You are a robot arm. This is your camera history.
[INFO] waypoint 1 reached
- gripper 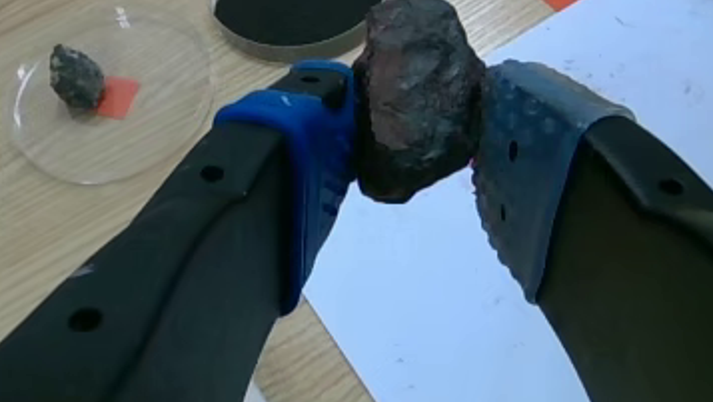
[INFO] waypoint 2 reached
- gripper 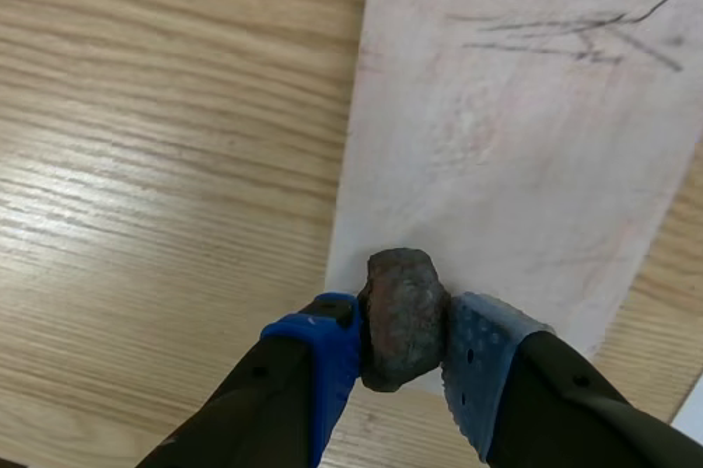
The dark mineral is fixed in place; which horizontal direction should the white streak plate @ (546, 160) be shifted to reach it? left
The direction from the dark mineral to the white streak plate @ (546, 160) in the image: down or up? up
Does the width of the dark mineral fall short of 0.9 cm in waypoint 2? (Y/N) N
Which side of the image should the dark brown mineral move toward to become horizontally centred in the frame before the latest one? right
